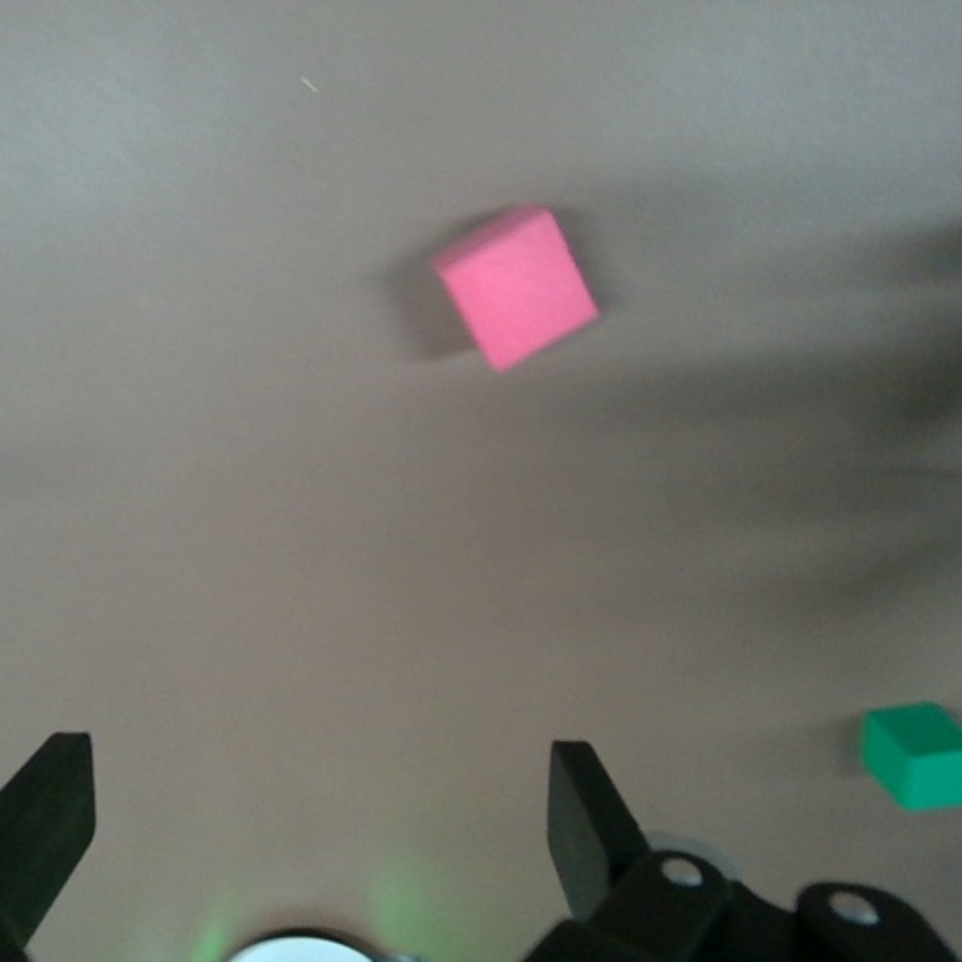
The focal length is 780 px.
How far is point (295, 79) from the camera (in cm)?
40.2
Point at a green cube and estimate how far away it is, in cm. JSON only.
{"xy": [928, 762], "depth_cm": 52.7}
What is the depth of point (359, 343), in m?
0.457
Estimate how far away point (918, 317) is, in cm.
45.8
